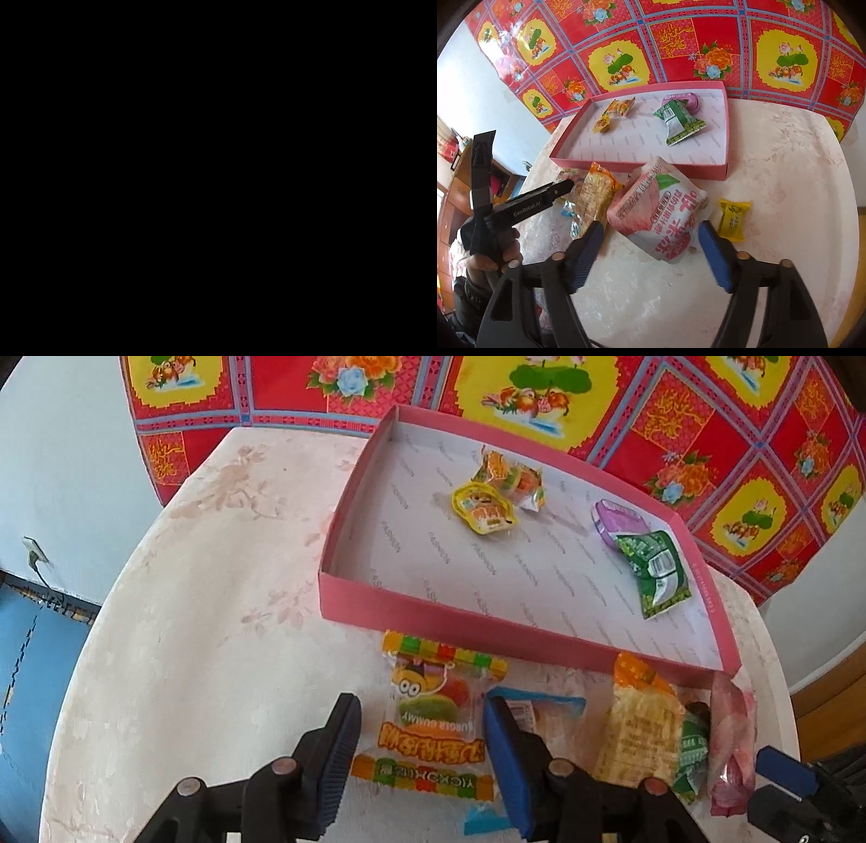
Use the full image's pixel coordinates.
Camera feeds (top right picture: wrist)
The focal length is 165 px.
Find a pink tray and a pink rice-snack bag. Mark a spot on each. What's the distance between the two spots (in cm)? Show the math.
Pink tray: pixel (638, 140), depth ≈ 24.2 cm
Pink rice-snack bag: pixel (662, 212), depth ≈ 12.6 cm
Offset across the image ≈ 8.8 cm
Depth offset = 24.2 - 12.6 = 11.6 cm
Distance = sqrt(offset across the image^2 + depth offset^2) = sqrt(8.8^2 + 11.6^2) = 14.6 cm
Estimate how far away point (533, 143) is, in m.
0.626
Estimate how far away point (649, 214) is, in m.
0.124
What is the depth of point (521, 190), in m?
0.285
